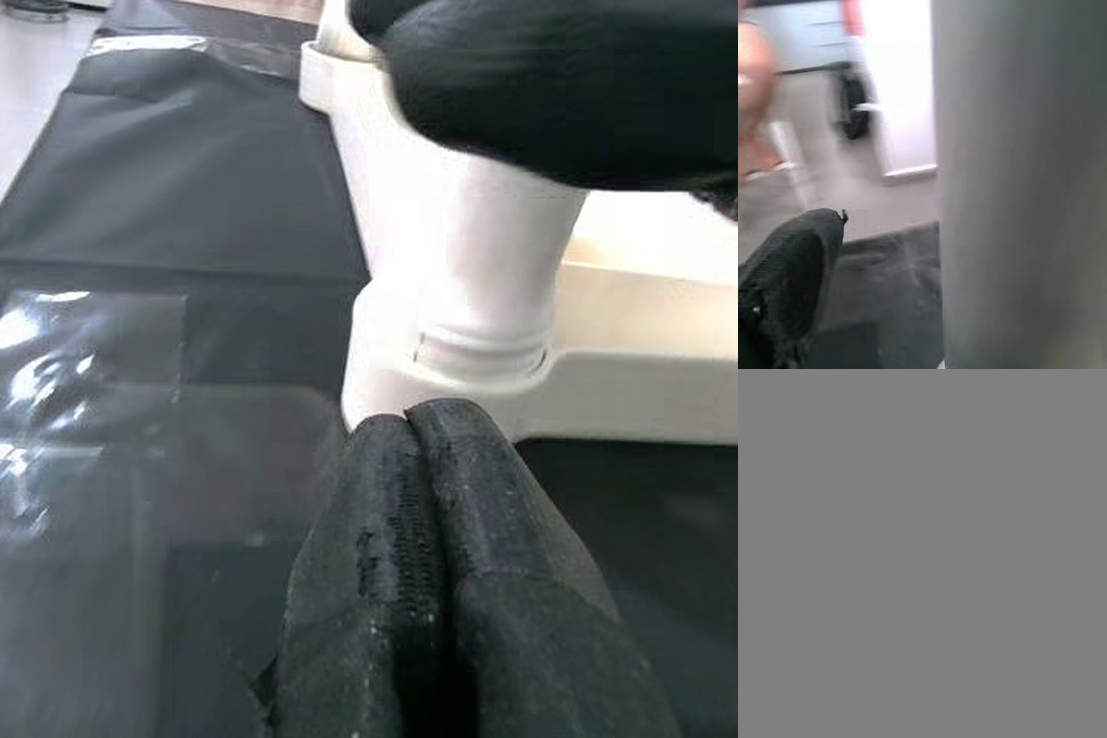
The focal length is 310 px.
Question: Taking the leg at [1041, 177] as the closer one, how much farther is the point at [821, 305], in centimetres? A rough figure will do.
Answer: 5

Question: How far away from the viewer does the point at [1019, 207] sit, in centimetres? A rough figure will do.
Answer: 3

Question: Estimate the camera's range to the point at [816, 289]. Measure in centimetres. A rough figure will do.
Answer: 8

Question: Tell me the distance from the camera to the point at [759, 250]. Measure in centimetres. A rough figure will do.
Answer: 7

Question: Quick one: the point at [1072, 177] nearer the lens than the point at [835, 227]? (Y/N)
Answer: Y.

